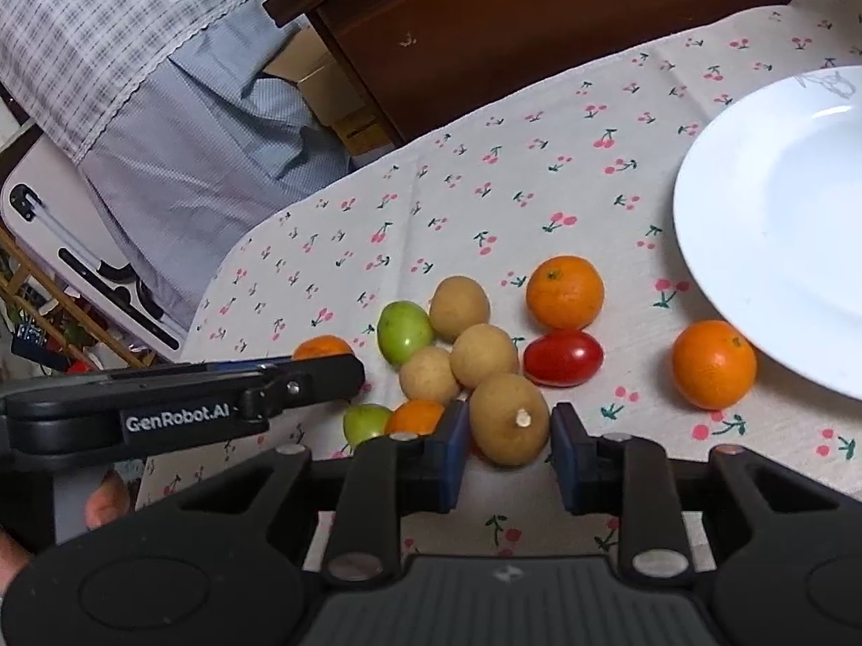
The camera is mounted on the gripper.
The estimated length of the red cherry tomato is 31 mm.
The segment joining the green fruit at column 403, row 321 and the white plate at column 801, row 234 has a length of 177 mm.
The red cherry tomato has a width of 21 mm.
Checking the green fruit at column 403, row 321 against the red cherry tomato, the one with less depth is the red cherry tomato.
